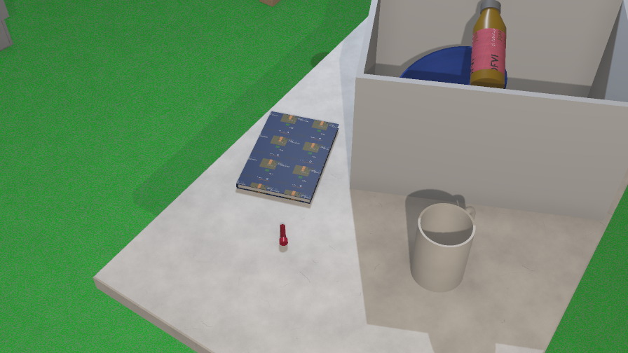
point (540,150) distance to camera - 99 centimeters.
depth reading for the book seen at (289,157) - 114 centimeters.
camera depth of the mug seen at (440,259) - 93 centimeters.
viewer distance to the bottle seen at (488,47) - 104 centimeters.
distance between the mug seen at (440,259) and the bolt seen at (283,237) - 23 centimeters.
